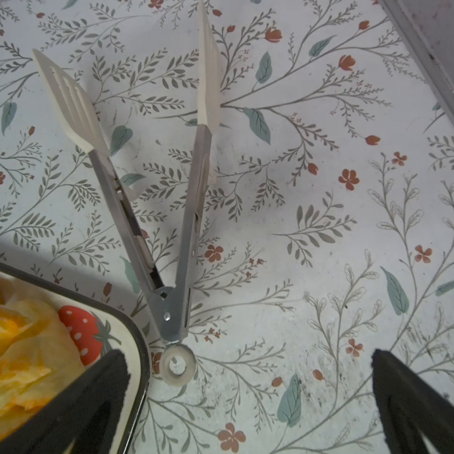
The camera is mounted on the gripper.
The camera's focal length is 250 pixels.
1. Can you see if the cream strawberry-print tray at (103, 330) is left of the fingertips?
yep
2. How far back from the lens is the cream strawberry-print tray, in centimeters?
20.0
